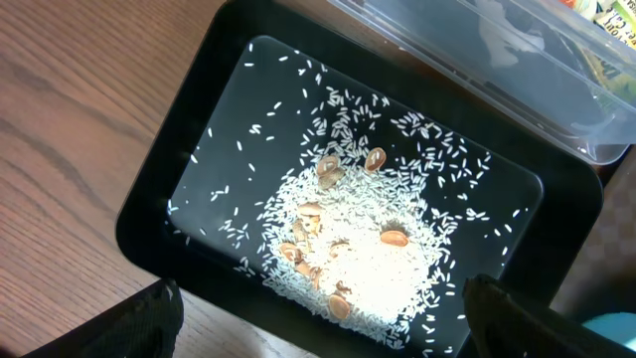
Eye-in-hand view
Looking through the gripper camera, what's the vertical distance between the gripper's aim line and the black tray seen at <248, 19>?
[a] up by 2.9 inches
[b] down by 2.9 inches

a

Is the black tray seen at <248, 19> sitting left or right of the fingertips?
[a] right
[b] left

b

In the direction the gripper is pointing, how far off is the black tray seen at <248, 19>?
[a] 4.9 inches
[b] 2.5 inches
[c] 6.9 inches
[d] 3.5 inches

c

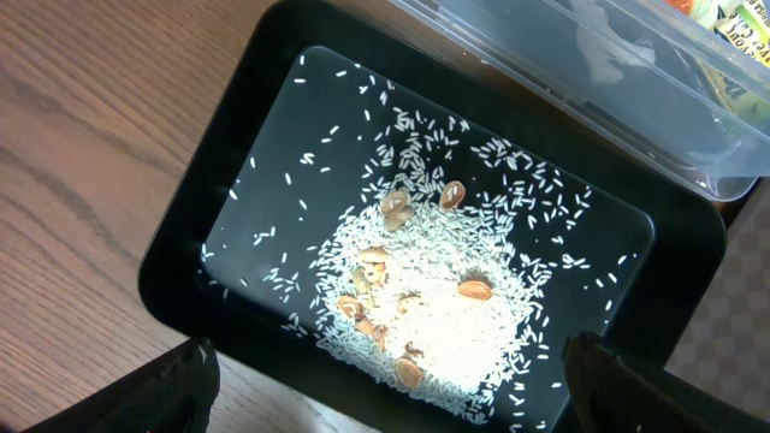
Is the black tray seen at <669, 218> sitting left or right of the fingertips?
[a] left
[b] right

b

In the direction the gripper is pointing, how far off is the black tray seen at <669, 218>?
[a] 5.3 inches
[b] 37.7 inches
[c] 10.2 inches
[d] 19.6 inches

a

